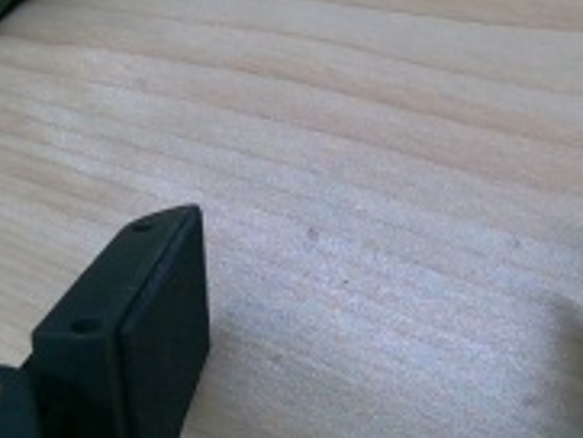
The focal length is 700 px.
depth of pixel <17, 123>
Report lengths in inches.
~5.2 in.

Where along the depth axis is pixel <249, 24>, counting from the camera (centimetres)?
~14.1 cm.

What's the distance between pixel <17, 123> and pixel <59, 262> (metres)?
~0.031 m.

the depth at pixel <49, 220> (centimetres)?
~12.0 cm.

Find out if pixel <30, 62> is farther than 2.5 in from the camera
Yes.

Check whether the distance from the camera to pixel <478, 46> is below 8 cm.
No.

